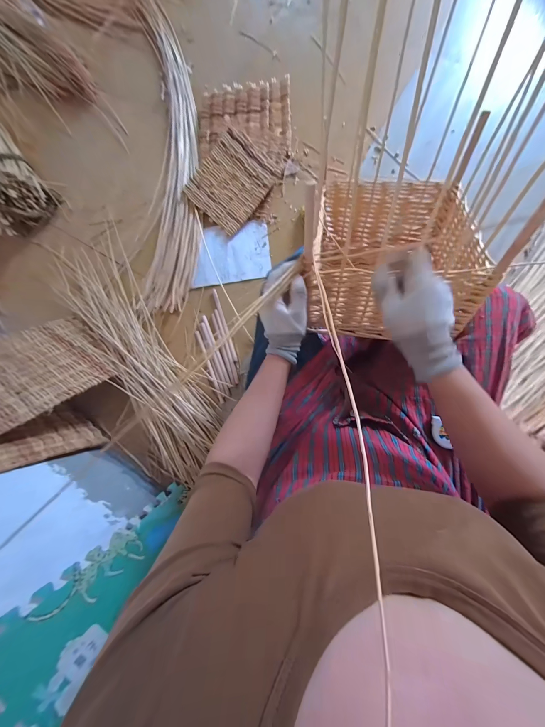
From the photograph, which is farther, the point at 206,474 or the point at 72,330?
the point at 72,330

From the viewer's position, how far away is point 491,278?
14.74 inches

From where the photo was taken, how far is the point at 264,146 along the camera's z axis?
897mm

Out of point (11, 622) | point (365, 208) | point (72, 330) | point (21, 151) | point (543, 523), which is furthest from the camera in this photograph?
point (21, 151)

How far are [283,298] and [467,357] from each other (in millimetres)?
331

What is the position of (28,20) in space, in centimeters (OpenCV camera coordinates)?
(-99.3, -139.2, 106.0)

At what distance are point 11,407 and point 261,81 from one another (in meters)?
1.32

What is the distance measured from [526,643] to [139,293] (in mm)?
1092

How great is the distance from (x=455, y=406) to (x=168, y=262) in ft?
3.21

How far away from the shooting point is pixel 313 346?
1.983ft

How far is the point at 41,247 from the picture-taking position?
101.3 centimetres

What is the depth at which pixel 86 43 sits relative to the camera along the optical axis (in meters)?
1.04

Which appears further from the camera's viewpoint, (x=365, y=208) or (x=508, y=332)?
(x=365, y=208)

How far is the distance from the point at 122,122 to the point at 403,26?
3.747ft

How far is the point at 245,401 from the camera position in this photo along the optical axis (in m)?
0.41

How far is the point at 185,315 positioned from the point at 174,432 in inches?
16.13

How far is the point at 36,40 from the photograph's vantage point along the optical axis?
106.1 cm

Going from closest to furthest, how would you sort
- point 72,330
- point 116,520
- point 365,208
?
1. point 365,208
2. point 116,520
3. point 72,330

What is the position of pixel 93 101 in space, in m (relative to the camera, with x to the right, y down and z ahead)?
(-0.711, -1.040, 1.035)

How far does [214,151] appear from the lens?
91.2cm

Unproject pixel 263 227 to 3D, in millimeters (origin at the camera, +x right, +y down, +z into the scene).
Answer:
(-32, -481, 926)

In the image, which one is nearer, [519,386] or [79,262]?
[519,386]

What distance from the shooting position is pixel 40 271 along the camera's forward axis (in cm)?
104.3
